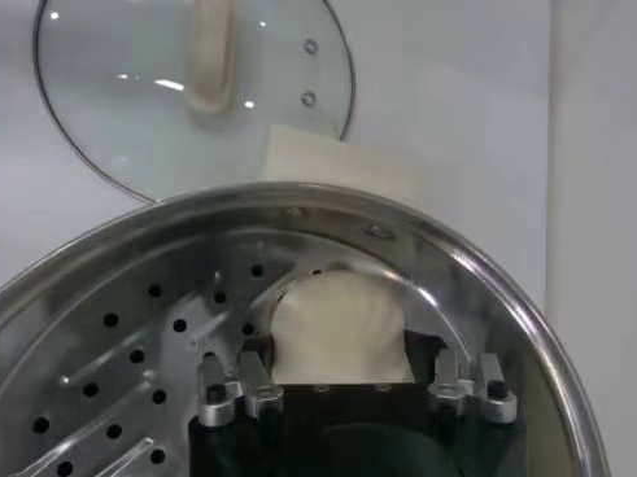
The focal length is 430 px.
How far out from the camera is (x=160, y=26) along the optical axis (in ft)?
1.307

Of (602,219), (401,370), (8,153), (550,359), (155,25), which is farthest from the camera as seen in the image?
(602,219)

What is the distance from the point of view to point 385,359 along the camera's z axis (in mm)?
224

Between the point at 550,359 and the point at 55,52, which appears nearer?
the point at 550,359

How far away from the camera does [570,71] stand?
0.508 metres

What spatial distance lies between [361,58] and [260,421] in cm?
40.1

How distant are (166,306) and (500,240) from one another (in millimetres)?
367

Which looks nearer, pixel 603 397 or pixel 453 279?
pixel 453 279

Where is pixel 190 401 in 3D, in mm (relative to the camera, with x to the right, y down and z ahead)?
(-65, 83, 215)

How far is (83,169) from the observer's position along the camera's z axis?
1.181 ft

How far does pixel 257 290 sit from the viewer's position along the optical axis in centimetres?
23.5

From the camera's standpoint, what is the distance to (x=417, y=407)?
15.0cm

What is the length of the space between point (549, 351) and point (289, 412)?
0.130 metres

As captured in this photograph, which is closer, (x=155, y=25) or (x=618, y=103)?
(x=155, y=25)

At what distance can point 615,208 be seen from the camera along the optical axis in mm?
458

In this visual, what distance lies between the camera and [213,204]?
196 mm

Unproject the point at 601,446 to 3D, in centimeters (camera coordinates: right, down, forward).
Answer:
(13.1, 9.7, 19.3)

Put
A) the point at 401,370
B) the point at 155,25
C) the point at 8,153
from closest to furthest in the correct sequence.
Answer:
the point at 401,370
the point at 8,153
the point at 155,25

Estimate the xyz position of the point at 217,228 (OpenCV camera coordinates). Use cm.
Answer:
(-5.2, -0.5, 22.1)

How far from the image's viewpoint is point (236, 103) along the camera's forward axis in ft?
1.325

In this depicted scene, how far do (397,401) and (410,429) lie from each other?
0.052 feet

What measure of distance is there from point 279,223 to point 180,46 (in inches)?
10.61
